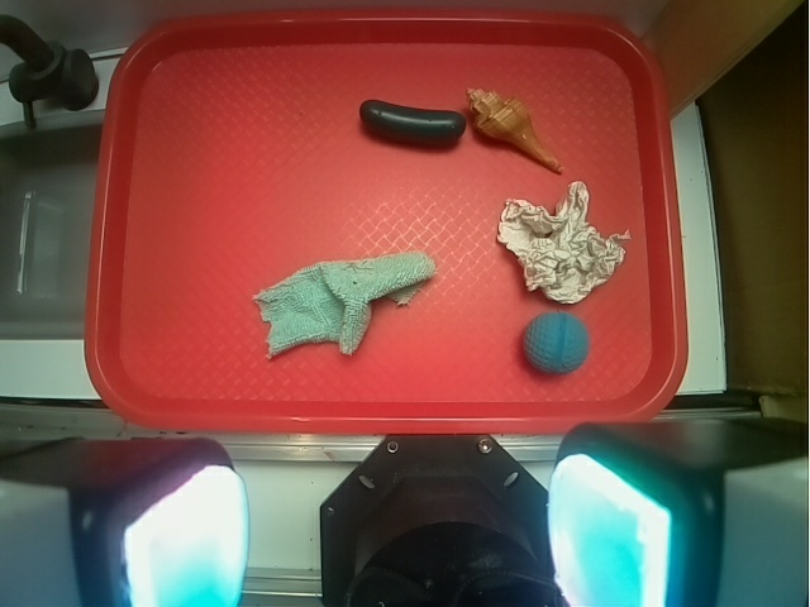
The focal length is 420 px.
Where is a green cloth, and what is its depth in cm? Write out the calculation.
Location: (343, 302)
Opposite edges: (342, 263), (352, 352)
Size in pixels = √((352 − 342)² + (352 − 263)²) = 90 px
Real size ≈ 5.8 cm
Depth = focal length × real size ÷ size in pixels = 420 × 5.8 ÷ 90 = 27.1 cm
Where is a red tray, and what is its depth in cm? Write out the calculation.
Location: (191, 405)
Opposite edges: (94, 222), (676, 222)
Size in pixels = 676 − 94 = 582 px
Real size ≈ 40.1 cm
Depth = focal length × real size ÷ size in pixels = 420 × 40.1 ÷ 582 = 28.9 cm
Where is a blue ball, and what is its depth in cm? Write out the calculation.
Location: (556, 343)
Opposite edges: (524, 342), (589, 342)
Size in pixels = 589 − 524 = 65 px
Real size ≈ 4.0 cm
Depth = focal length × real size ÷ size in pixels = 420 × 4.0 ÷ 65 = 25.8 cm
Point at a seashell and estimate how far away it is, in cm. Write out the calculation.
Location: (509, 124)
Opposite edges: (508, 143), (526, 108)
Size in pixels = √((526 − 508)² + (143 − 108)²) = 39 px
Real size ≈ 2.4 cm
Depth = focal length × real size ÷ size in pixels = 420 × 2.4 ÷ 39 = 25.8 cm
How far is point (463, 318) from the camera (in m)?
0.28
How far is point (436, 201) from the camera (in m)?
0.29
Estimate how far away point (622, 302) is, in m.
0.28
